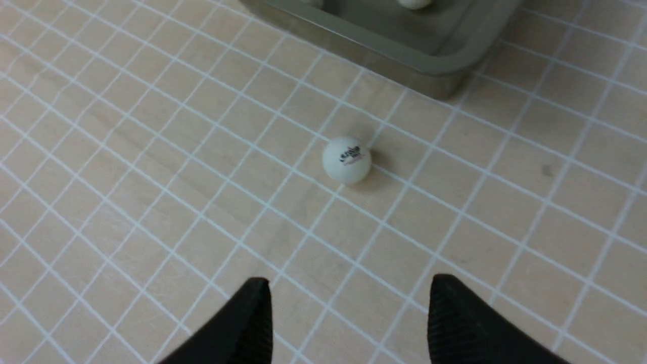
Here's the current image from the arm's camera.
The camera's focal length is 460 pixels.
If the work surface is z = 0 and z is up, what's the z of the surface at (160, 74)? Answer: 0 mm.
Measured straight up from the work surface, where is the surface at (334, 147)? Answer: 37 mm.
